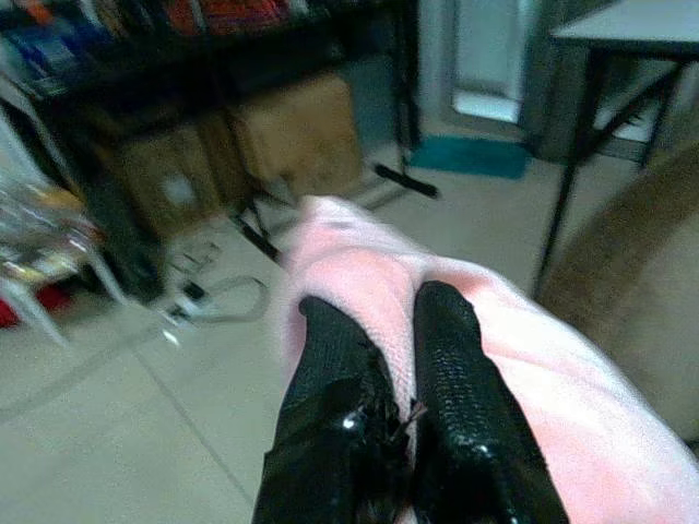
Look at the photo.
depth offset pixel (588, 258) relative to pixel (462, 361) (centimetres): 39.1
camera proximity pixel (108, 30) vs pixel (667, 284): pixel (667, 284)
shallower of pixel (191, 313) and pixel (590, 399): pixel (590, 399)
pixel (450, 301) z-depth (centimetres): 7.8
